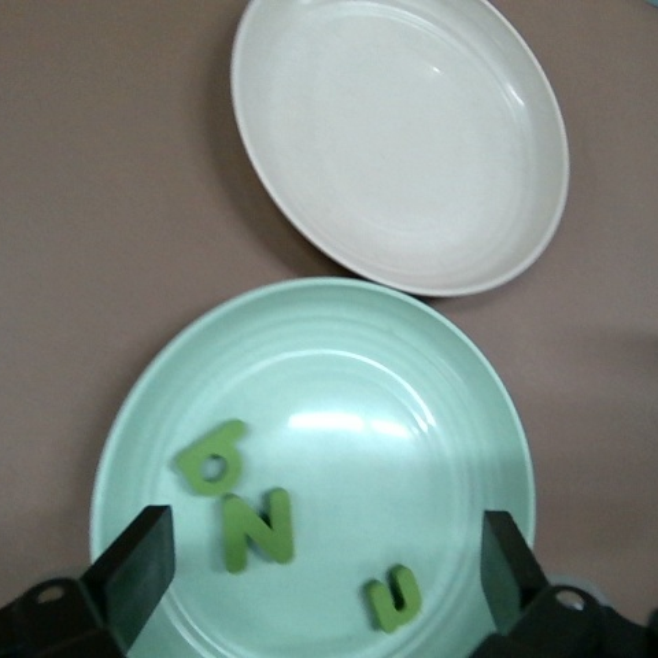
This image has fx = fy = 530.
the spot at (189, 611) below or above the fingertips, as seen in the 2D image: below
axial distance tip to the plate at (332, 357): 99 mm
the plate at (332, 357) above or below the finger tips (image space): above
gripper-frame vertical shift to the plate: 43 mm up
